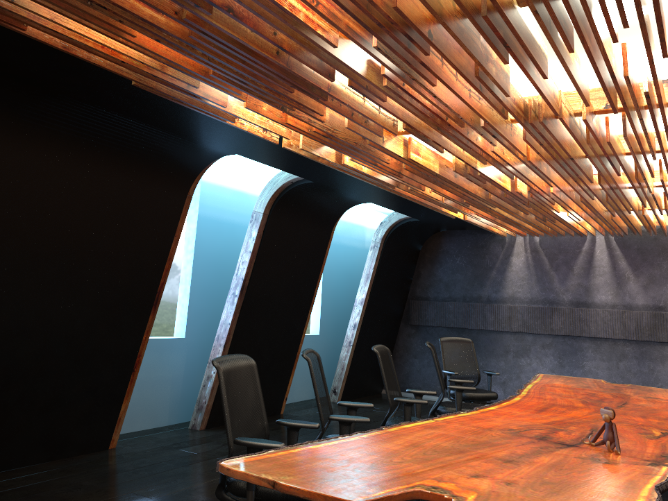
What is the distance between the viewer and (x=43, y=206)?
205 inches

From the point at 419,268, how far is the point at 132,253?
6823 millimetres

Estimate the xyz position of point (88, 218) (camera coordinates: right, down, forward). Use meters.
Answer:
(-2.25, -0.29, 5.60)

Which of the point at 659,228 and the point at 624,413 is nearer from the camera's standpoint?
the point at 624,413

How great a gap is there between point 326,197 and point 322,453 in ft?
17.1

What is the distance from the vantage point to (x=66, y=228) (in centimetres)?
544

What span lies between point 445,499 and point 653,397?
485cm

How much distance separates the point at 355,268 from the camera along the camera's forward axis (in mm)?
12215

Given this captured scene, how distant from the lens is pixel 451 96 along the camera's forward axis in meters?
4.04

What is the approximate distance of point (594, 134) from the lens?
14.7 ft

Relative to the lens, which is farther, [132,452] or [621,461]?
[132,452]

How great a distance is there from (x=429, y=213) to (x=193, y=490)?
544cm

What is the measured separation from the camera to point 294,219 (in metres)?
8.23

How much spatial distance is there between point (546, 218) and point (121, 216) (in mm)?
5813

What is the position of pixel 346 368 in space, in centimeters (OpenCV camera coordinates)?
(20, 193, 1063)

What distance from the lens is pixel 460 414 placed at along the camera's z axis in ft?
16.1

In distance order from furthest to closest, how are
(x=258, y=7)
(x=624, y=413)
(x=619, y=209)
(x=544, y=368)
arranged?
(x=544, y=368), (x=619, y=209), (x=624, y=413), (x=258, y=7)

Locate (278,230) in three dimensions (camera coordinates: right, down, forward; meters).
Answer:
(-0.73, -0.26, 8.00)

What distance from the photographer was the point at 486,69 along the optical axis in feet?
10.9

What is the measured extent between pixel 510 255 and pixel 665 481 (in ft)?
26.3

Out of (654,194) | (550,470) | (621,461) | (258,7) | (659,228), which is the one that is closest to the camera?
(258,7)

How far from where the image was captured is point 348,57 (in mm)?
3367

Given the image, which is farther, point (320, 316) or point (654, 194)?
point (320, 316)
